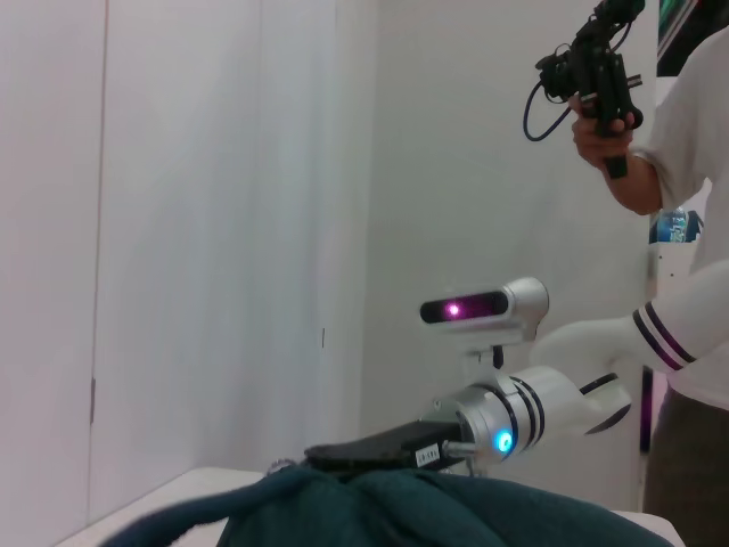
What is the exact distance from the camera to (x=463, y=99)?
5.789 ft

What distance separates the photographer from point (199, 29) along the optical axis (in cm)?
84.4

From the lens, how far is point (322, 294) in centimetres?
141.7

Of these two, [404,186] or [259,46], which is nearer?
[259,46]

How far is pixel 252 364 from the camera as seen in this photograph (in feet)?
3.521

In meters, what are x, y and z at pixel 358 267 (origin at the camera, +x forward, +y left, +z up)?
(1.701, -0.001, 0.023)

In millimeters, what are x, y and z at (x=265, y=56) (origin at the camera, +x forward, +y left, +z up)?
(1048, 138, 331)

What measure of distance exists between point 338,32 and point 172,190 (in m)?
0.750

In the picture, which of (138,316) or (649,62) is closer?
(138,316)

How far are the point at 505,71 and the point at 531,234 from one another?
16.29 inches

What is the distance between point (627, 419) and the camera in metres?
1.694

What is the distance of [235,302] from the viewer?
99.4 cm

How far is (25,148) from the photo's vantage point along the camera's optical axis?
57.6 centimetres

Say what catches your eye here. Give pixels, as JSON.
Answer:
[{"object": "person", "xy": [712, 148]}]

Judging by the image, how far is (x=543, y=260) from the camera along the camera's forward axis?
1737 millimetres

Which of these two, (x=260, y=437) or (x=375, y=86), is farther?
(x=375, y=86)

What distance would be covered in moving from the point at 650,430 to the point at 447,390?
1.607 feet

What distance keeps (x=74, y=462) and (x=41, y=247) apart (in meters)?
0.212
